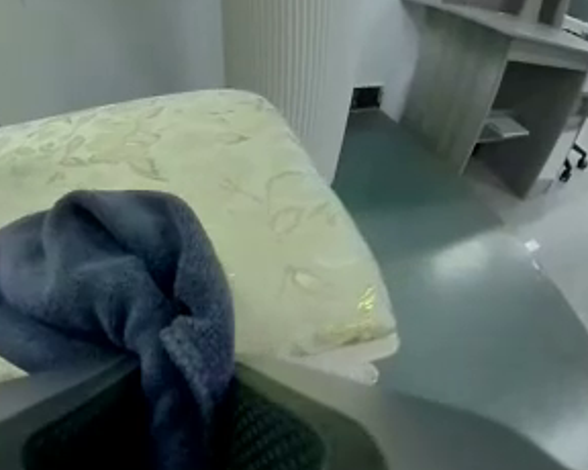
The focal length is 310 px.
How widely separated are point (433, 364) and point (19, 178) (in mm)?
717

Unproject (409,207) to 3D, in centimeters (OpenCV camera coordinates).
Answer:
(31.7, -7.1, 88.2)

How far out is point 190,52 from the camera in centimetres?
81.7

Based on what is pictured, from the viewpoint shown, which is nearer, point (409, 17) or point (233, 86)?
point (233, 86)

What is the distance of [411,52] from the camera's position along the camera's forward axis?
111.2 centimetres

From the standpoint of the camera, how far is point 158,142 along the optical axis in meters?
0.190

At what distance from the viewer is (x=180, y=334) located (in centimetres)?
8.8

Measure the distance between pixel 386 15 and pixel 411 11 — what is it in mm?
107

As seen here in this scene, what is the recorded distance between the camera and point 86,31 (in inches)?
24.86

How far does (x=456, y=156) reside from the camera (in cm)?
108.1

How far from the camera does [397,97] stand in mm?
1246

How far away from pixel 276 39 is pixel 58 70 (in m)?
0.714

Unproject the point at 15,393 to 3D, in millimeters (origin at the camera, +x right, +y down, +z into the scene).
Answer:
(-66, 44, 54)

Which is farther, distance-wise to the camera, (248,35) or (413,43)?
(413,43)

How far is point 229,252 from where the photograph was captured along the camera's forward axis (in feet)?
0.450

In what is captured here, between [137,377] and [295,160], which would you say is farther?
[295,160]

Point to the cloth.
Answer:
(107, 278)

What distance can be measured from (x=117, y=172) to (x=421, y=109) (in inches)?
49.76
